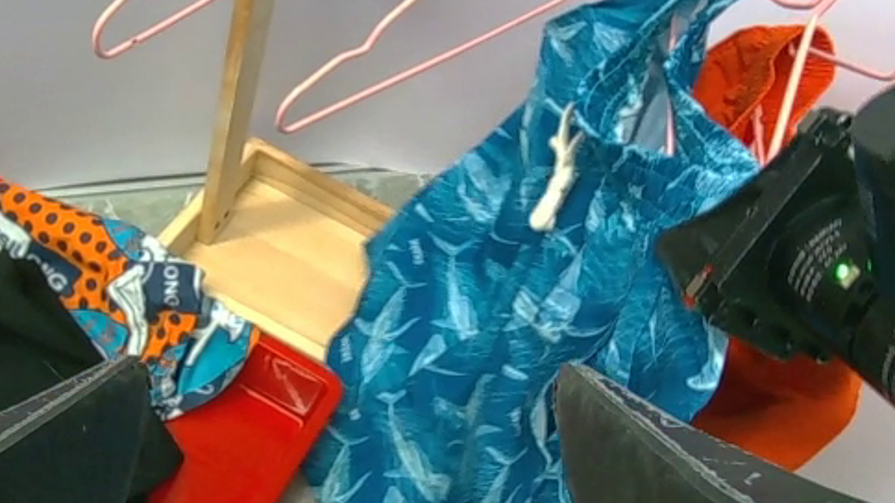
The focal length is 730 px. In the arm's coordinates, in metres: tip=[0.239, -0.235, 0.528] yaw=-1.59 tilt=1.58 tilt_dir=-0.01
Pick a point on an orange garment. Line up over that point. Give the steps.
Orange garment: at (775, 407)
Where the gripper would land: below the picture
Gap right in the picture ≈ 0.287 m
Gap up in the picture ≈ 0.133 m
Picture right, in the arm's axes = (cos(yaw), sin(yaw)) = (cos(-1.59), sin(-1.59)) = (-0.019, -1.000)
Picture up, in the arm's axes = (-sin(yaw), cos(yaw)) = (1.000, -0.019)
Move = gap right × picture right + gap up × picture up = 0.287 × (-0.019, -1.000) + 0.133 × (1.000, -0.019) = (0.128, -0.290) m
Target = tip + move = (0.239, -0.235) + (0.128, -0.290) = (0.367, -0.525) m
Length of the move = √(0.128² + (-0.290)²) = 0.317 m
Already lined up (within 0.02 m)? 0.317 ≥ 0.02, so no
